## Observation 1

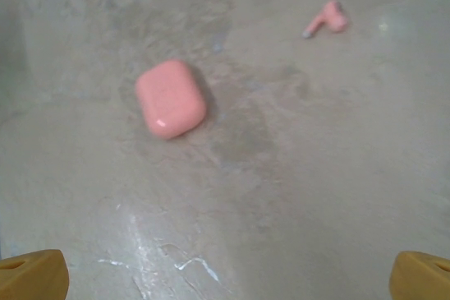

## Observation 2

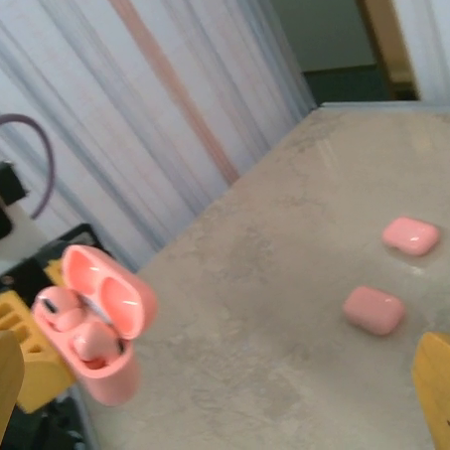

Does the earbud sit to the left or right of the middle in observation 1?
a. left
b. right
b. right
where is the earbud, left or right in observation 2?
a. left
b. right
a. left
